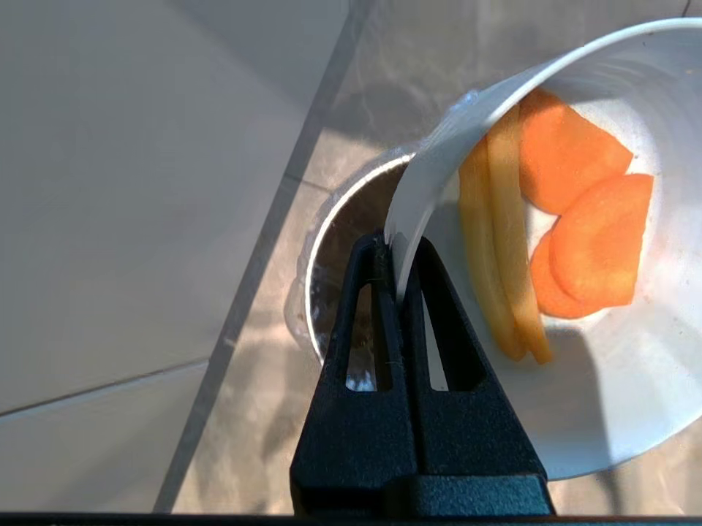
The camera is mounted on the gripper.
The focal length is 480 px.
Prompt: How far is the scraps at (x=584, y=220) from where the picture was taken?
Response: 13.7 centimetres.

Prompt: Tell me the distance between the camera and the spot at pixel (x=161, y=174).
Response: 35.0 centimetres.

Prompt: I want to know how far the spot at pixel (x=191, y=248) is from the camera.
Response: 43.0 centimetres.

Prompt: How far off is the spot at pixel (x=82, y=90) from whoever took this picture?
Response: 26.3 centimetres.

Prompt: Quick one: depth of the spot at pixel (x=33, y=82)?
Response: 23.5 centimetres.

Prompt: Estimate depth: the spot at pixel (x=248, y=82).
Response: 40.9 centimetres.

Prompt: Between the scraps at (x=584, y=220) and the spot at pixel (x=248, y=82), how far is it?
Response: 34.4 centimetres.

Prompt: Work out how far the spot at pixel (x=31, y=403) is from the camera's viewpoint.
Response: 31.6 centimetres.

